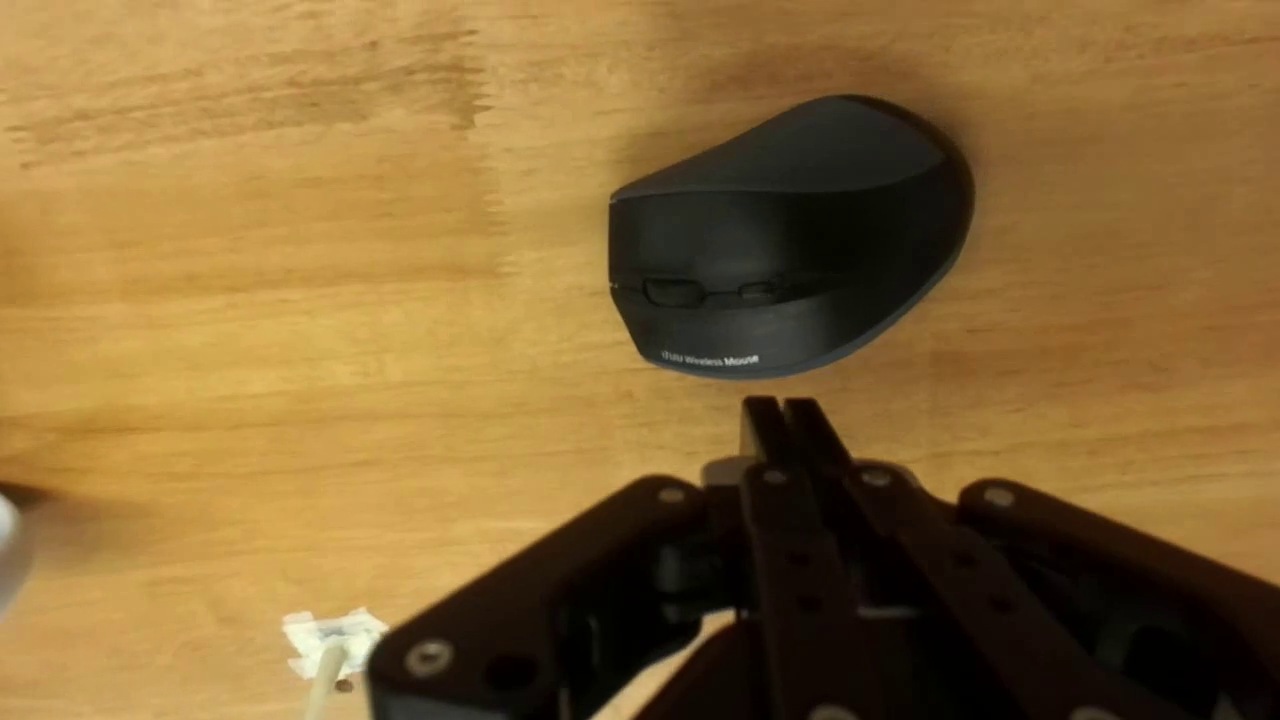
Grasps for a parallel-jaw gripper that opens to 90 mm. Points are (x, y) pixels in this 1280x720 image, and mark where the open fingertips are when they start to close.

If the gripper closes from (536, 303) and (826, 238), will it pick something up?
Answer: No

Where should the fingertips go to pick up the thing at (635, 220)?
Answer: [[788, 57], [910, 315]]

